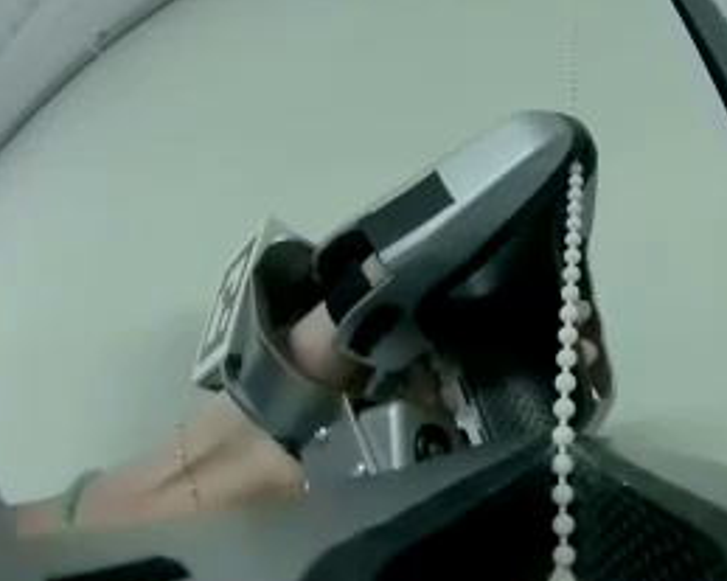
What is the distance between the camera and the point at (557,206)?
11.9 centimeters.
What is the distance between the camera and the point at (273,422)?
15.1 centimeters.
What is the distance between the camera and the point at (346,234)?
14.6 centimeters.
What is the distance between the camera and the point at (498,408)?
14.7 centimeters.
